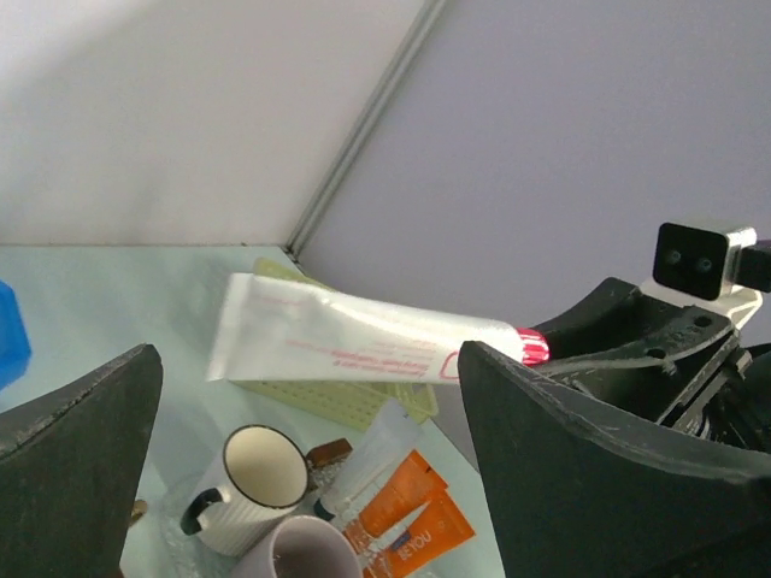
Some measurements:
Input: From the tips of the fingers, how far forward along the approach axis is the boxed orange tube at 415,482 (centimeters)? Leave out the unit.
Output: 9.5
Input: Estimate how far the boxed orange tube at 415,482 sits to the left or right of the gripper tips. (Unit: centimeters)
Output: 9.7 to the right
